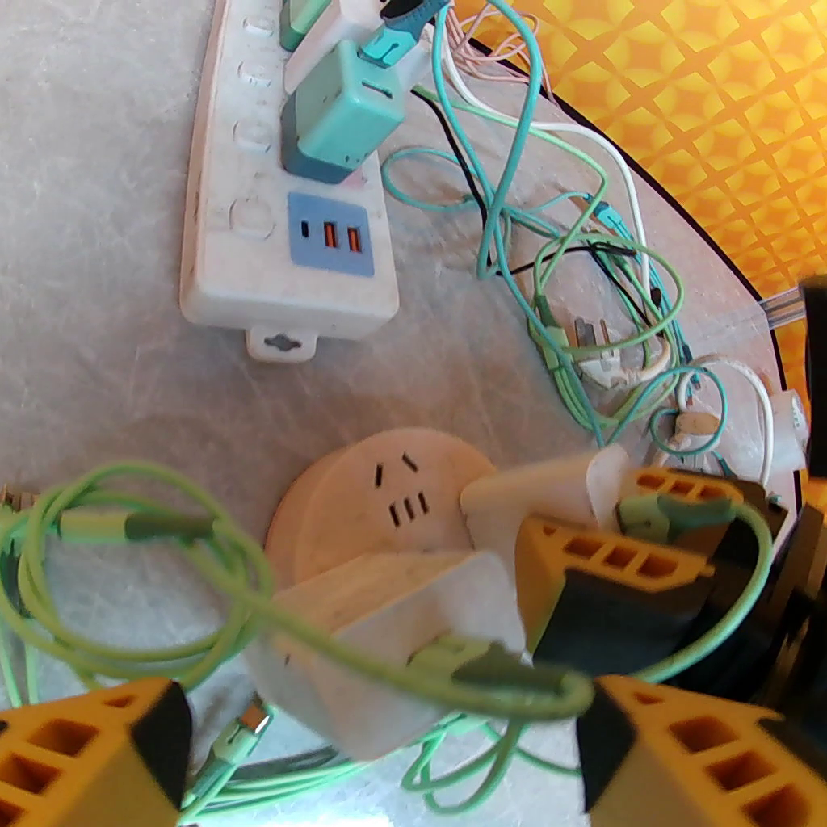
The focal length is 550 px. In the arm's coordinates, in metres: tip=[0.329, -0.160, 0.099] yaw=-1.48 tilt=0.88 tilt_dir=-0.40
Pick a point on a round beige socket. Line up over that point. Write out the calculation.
Round beige socket: pixel (379, 495)
Where the gripper would land: (290, 665)
Offset right in the image ≈ 0.051 m
Offset up in the image ≈ 0.048 m
Image right, in the arm's axes = (cos(yaw), sin(yaw)) = (cos(-1.48), sin(-1.48)) = (0.091, -0.996)
Image up, in the arm's axes = (-sin(yaw), cos(yaw)) = (0.996, 0.091)
Move = offset right * image right + offset up * image up = 0.051 * (0.091, -0.996) + 0.048 * (0.996, 0.091) = (0.052, -0.046) m
New position = tip + move = (0.329, -0.160) + (0.052, -0.046) = (0.381, -0.206) m
Distance to move = sqrt(0.052^2 + (-0.046)^2) = 0.069 m
Already lined up (within 0.02 m)? 0.069 >= 0.02, so no
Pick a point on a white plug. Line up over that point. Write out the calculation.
White plug: pixel (394, 627)
Where the gripper would land: (290, 665)
Offset right in the image ≈ 0.023 m
Offset up in the image ≈ 0.008 m
Image right, in the arm's axes = (cos(yaw), sin(yaw)) = (cos(-1.48), sin(-1.48)) = (0.091, -0.996)
Image up, in the arm's axes = (-sin(yaw), cos(yaw)) = (0.996, 0.091)
Move = offset right * image right + offset up * image up = 0.023 * (0.091, -0.996) + 0.008 * (0.996, 0.091) = (0.010, -0.022) m
New position = tip + move = (0.329, -0.160) + (0.010, -0.022) = (0.339, -0.182) m
Distance to move = sqrt(0.010^2 + (-0.022)^2) = 0.024 m
Already lined up (within 0.02 m)? 0.024 >= 0.02, so no
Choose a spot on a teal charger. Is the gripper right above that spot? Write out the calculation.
Teal charger: pixel (347, 104)
Where the gripper would land: (290, 665)
Offset right in the image ≈ 0.009 m
Offset up in the image ≈ 0.162 m
Image right, in the arm's axes = (cos(yaw), sin(yaw)) = (cos(-1.48), sin(-1.48)) = (0.091, -0.996)
Image up, in the arm's axes = (-sin(yaw), cos(yaw)) = (0.996, 0.091)
Move = offset right * image right + offset up * image up = 0.009 * (0.091, -0.996) + 0.162 * (0.996, 0.091) = (0.162, 0.006) m
New position = tip + move = (0.329, -0.160) + (0.162, 0.006) = (0.491, -0.154) m
Distance to move = sqrt(0.162^2 + 0.006^2) = 0.162 m
Lined up (within 0.02 m)? 0.162 >= 0.02, so no
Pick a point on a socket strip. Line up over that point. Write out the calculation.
Socket strip: pixel (243, 279)
Where the gripper would land: (290, 665)
Offset right in the image ≈ -0.004 m
Offset up in the image ≈ 0.112 m
Image right, in the arm's axes = (cos(yaw), sin(yaw)) = (cos(-1.48), sin(-1.48)) = (0.091, -0.996)
Image up, in the arm's axes = (-sin(yaw), cos(yaw)) = (0.996, 0.091)
Move = offset right * image right + offset up * image up = -0.004 * (0.091, -0.996) + 0.112 * (0.996, 0.091) = (0.111, 0.014) m
New position = tip + move = (0.329, -0.160) + (0.111, 0.014) = (0.440, -0.146) m
Distance to move = sqrt(0.111^2 + 0.014^2) = 0.112 m
Already lined up (within 0.02 m)? 0.112 >= 0.02, so no
